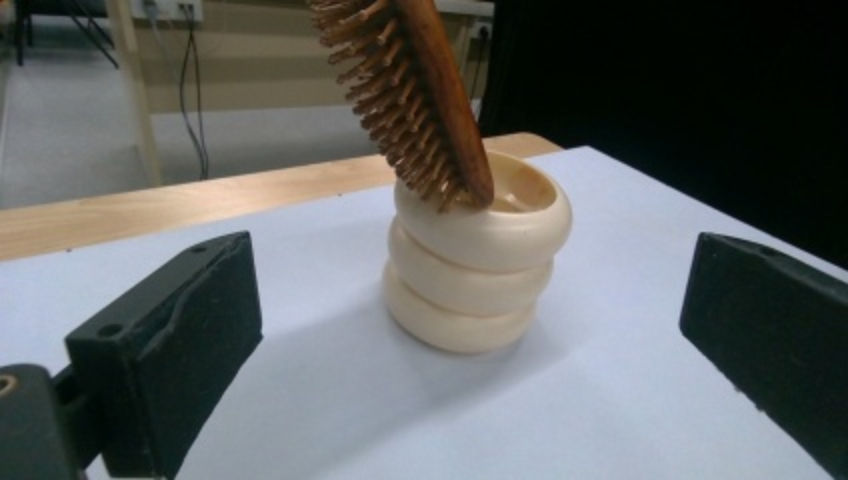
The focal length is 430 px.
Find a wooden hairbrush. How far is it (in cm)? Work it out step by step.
Position in the image: (407, 97)
Endpoints: (362, 115), (461, 82)
Span in pixels = sqrt((461 - 362)^2 + (115 - 82)^2) = 104 px
Actual span: about 4.2 cm
Distance = focal length * actual span / span in pixels = 430 * 4.2 / 104 = 17.4 cm
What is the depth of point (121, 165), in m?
1.71
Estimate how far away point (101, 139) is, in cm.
187.6
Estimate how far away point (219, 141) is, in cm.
174.3
